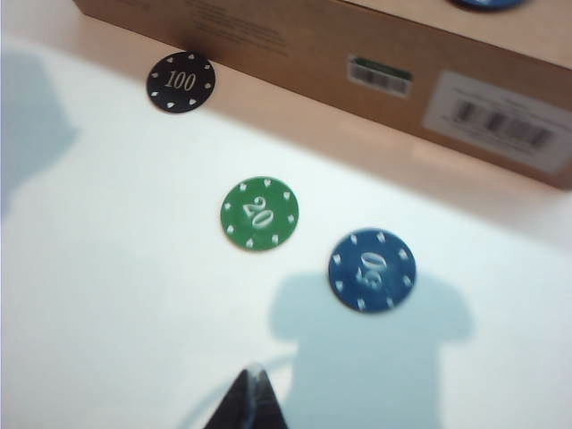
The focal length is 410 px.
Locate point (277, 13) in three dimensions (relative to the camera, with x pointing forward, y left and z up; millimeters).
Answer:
(169, 6, 83)

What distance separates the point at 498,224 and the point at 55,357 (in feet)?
0.689

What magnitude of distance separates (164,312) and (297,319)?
62 mm

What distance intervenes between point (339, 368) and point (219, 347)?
5.3 cm

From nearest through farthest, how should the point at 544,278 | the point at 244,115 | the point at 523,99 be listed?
the point at 523,99 < the point at 544,278 < the point at 244,115

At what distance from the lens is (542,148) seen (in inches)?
6.54

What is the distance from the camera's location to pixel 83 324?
0.191 metres

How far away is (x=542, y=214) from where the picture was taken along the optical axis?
7.15 inches

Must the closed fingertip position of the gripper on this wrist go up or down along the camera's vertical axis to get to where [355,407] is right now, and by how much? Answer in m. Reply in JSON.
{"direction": "down", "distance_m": 0.042}

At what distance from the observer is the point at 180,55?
0.753ft

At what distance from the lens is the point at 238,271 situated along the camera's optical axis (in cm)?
19.0

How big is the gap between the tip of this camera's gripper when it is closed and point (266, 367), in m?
0.085

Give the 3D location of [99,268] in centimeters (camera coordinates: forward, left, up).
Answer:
(19.9, 9.3, -2.7)

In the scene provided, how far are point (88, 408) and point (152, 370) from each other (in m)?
0.032

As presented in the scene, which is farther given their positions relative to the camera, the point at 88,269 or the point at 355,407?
the point at 88,269

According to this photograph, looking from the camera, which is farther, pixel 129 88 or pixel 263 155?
pixel 129 88

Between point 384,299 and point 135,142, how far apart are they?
0.151 metres

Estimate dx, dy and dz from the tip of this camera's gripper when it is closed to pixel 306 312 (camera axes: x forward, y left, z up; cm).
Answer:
(8.5, -1.6, -0.7)

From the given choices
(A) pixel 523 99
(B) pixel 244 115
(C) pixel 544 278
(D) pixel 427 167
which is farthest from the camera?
(B) pixel 244 115

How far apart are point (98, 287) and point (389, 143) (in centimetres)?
15.7

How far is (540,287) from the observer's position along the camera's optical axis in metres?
0.172

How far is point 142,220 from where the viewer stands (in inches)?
8.02

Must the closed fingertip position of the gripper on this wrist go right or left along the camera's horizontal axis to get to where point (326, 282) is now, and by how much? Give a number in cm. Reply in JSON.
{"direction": "right", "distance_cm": 2.5}

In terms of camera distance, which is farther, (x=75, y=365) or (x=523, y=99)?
(x=75, y=365)

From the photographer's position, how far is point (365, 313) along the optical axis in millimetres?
177

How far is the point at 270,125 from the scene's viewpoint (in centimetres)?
21.1

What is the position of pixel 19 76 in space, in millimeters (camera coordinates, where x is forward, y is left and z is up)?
(241, 161, 81)
